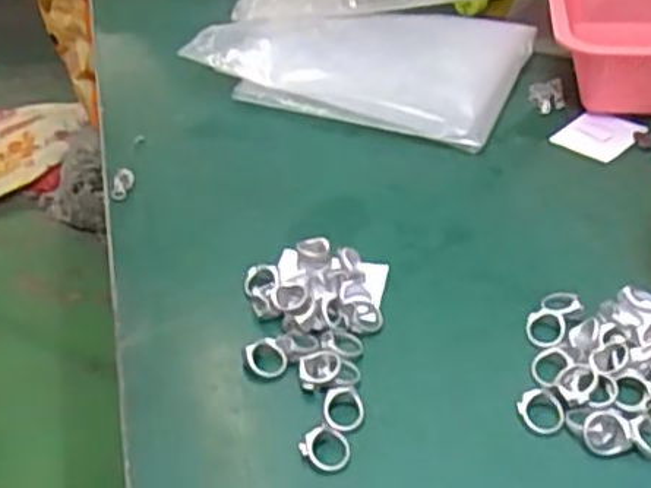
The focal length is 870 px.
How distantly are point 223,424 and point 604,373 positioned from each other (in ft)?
0.70

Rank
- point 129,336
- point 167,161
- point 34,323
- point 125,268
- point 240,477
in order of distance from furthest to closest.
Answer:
point 34,323 > point 167,161 > point 125,268 > point 129,336 > point 240,477

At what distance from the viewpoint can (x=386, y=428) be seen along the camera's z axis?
472 millimetres

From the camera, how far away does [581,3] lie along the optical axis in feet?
2.90

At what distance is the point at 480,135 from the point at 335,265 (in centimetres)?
19.9

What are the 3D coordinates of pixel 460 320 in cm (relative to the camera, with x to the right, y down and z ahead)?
(8.3, 4.7, 53.9)

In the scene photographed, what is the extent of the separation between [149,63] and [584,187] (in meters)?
0.40

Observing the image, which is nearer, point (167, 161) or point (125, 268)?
point (125, 268)

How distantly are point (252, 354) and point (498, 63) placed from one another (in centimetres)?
37.8

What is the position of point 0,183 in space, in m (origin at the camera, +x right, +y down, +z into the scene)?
(-0.703, -0.133, 1.894)

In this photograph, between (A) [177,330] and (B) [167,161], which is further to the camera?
(B) [167,161]

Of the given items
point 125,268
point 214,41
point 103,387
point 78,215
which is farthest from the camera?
point 78,215

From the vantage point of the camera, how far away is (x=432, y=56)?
2.472 ft

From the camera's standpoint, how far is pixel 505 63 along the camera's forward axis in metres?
0.75

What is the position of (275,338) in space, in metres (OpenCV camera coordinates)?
(-0.029, 0.055, 0.515)

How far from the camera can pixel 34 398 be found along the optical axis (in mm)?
1444

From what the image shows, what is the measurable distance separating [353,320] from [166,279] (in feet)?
0.42

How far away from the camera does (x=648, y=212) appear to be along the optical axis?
623 millimetres

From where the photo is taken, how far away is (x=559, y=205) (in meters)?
0.64

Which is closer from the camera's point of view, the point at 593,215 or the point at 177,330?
the point at 177,330

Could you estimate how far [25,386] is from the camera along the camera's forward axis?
4.836 feet

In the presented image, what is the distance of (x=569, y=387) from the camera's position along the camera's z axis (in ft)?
1.58

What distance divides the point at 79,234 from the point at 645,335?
1438 mm
